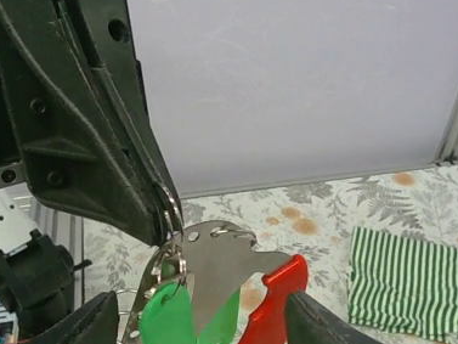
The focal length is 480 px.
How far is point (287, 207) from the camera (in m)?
0.814
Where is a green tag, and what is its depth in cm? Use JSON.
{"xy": [213, 332], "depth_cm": 17.2}
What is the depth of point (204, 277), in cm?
16.0
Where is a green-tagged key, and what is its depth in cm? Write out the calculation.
Position in the image: (167, 330)
Opposite edges: (142, 342), (193, 335)
Apparent size = sqrt((193 - 142)**2 + (342 - 335)**2) = 51 px
True size ~ 1.8 cm
Distance = focal length * true size / apparent size = 480 * 1.8 / 51 = 16.9 cm
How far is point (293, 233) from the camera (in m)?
0.766
